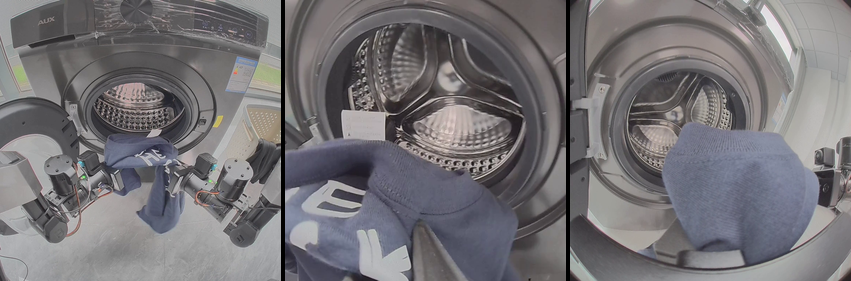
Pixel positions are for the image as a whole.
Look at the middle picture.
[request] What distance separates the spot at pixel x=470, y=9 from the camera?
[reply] The depth is 13.5 cm.
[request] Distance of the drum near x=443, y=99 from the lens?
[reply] The drum near x=443, y=99 sits about 50.2 cm away.
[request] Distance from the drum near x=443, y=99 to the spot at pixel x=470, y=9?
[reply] Estimated: 36.7 cm.
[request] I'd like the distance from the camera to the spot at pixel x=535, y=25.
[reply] Roughly 12.6 cm from the viewpoint.
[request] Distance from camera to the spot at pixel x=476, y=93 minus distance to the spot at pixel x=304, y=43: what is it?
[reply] Around 25.5 cm, I think.
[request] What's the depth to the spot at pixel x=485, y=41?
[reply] It's about 14.3 cm away.
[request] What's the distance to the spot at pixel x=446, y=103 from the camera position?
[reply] Maybe 50.5 cm.
